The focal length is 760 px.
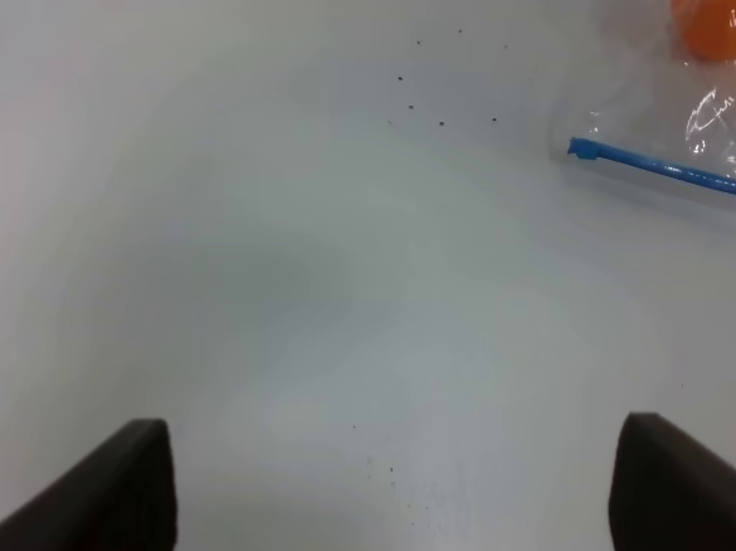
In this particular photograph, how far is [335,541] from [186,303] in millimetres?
147

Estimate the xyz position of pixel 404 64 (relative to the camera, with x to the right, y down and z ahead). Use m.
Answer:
(0.024, -0.138, 0.504)

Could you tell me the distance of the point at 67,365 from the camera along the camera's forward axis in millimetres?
390

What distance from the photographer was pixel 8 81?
486 mm

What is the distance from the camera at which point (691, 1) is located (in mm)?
521

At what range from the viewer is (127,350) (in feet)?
1.295

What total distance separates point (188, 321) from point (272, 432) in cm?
7.7

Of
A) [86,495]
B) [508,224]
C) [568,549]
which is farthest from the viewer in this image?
[508,224]

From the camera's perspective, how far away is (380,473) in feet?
1.198

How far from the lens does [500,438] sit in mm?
376

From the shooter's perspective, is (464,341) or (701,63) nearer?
(464,341)

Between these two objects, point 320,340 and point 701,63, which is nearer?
point 320,340

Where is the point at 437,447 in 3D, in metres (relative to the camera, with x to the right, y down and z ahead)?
(0.034, 0.084, 0.373)

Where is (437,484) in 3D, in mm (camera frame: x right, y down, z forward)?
(33, 100, 363)

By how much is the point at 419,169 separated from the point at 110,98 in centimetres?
19.8

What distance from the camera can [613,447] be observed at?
0.375 metres

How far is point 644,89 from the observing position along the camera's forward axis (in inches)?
19.58

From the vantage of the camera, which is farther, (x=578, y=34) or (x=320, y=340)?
(x=578, y=34)

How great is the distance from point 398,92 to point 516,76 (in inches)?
3.11

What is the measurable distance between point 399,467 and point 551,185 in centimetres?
19.6

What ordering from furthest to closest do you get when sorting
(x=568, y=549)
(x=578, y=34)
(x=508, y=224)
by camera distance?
(x=578, y=34), (x=508, y=224), (x=568, y=549)

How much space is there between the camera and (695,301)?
1.374ft

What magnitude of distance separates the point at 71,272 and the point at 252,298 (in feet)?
0.326
